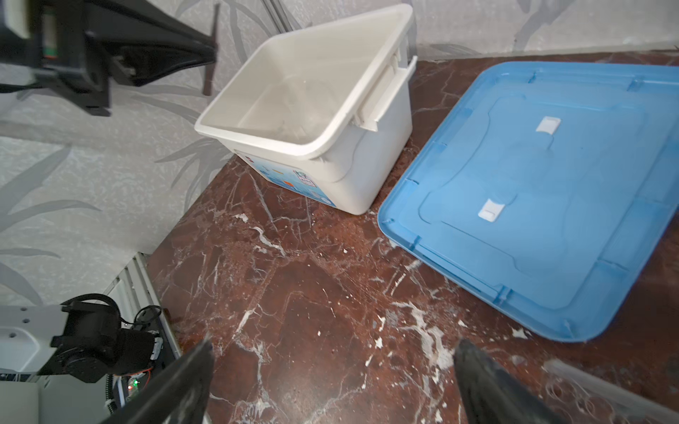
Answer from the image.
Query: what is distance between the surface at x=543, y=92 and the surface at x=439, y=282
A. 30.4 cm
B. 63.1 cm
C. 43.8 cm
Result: A.
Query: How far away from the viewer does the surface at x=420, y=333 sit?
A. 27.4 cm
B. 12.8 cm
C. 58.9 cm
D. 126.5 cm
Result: A.
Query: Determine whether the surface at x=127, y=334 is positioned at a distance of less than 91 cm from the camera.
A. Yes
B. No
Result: A.
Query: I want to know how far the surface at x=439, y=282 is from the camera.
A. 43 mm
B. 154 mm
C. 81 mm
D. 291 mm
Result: D.
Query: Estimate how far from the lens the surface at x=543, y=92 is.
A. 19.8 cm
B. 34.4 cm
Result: B.
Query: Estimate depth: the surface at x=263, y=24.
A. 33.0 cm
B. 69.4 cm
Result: B.
